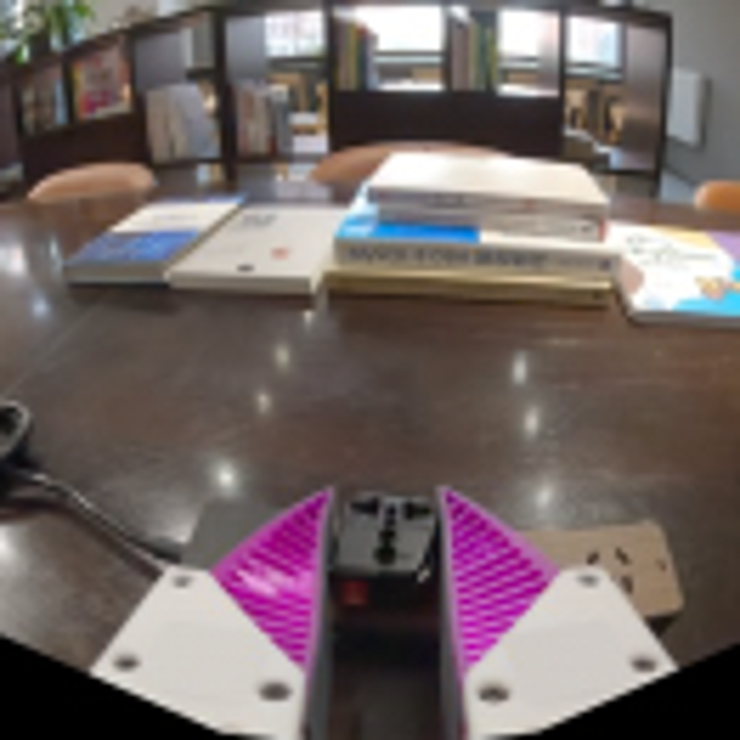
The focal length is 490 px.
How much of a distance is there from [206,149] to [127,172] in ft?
3.030

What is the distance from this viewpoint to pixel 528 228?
1.436ft

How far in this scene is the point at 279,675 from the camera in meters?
0.074

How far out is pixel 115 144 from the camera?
1688mm

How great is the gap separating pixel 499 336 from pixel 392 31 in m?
5.631

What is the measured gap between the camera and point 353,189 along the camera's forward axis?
0.770 metres

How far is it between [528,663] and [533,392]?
27.3 centimetres

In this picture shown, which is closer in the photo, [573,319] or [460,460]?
[460,460]

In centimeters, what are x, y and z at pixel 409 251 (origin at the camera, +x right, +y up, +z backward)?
(3.6, 10.7, -43.9)

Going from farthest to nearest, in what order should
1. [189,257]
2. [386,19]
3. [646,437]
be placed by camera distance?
[386,19], [189,257], [646,437]

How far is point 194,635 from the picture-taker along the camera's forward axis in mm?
82

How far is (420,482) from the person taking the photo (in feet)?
0.895

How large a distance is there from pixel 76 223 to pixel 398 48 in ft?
17.342

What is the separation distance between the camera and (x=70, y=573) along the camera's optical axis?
21.3cm

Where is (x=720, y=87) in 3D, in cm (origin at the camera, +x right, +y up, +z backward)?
(308.8, 233.5, -293.5)

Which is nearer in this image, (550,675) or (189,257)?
(550,675)

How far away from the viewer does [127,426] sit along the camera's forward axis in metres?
0.313

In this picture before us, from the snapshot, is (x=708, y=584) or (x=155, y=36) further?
(x=155, y=36)

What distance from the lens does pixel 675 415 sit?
11.75 inches

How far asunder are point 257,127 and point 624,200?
1.362 m

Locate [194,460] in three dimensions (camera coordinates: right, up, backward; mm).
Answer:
(-107, -58, -289)

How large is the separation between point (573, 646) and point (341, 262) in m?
0.415

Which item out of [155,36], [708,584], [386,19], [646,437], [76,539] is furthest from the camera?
[386,19]
